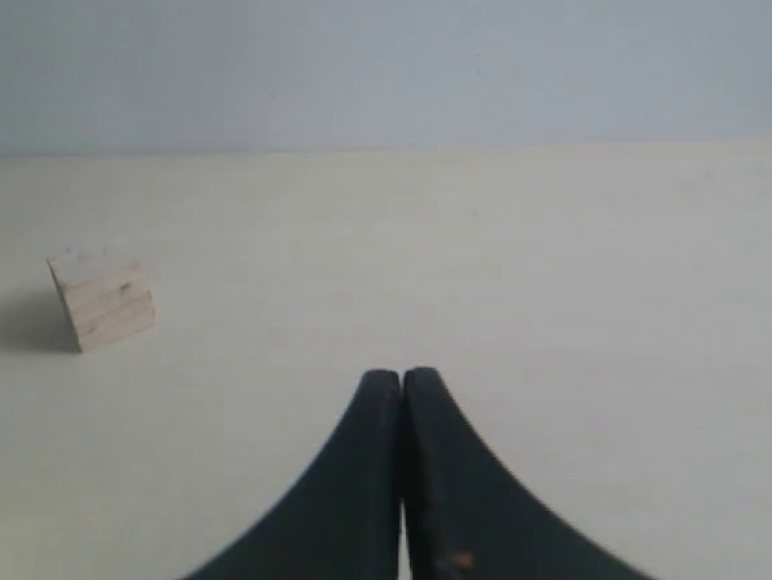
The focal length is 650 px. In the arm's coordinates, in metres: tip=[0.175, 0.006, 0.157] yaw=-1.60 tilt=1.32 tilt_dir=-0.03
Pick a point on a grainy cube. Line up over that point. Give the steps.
Grainy cube: at (102, 297)
Where the gripper would land: below the picture
Error right in the picture ≈ -0.185 m
Error up in the picture ≈ 0.247 m
Picture right, in the arm's axes = (cos(yaw), sin(yaw)) = (cos(-1.60), sin(-1.60)) = (-0.029, -1.000)
Picture up, in the arm's axes = (-sin(yaw), cos(yaw)) = (1.000, -0.029)
Move = error right × picture right + error up × picture up = -0.185 × (-0.029, -1.000) + 0.247 × (1.000, -0.029) = (0.252, 0.178) m
New position = tip + move = (0.175, 0.006) + (0.252, 0.178) = (0.427, 0.184) m
Distance to move = √(0.252² + 0.178²) = 0.309 m
Lined up before the move (within 0.02 m)? 0.309 ≥ 0.02, so no
